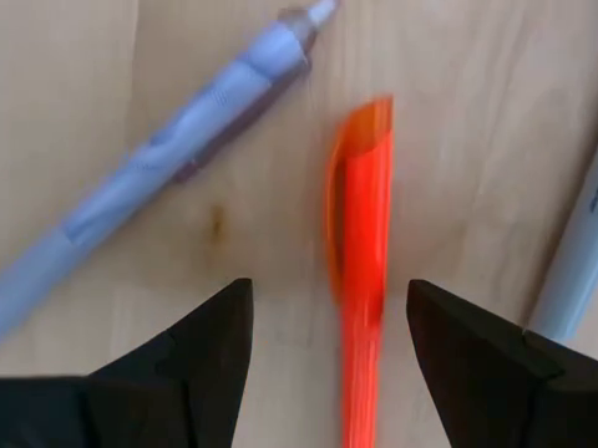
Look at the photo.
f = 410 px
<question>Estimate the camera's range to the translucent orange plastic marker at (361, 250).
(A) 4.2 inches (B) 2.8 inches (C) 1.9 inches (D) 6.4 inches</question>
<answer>(A)</answer>
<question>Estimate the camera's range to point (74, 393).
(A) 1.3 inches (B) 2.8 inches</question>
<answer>(A)</answer>
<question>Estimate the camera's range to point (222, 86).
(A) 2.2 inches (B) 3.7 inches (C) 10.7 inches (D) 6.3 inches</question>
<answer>(B)</answer>
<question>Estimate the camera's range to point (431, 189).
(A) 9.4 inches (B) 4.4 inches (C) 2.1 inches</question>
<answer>(B)</answer>
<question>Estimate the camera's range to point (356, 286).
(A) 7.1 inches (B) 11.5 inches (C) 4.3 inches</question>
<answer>(C)</answer>
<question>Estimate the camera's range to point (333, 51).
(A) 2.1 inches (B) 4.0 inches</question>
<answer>(B)</answer>
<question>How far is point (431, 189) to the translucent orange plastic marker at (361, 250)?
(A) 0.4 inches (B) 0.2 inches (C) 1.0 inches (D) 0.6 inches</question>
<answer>(C)</answer>
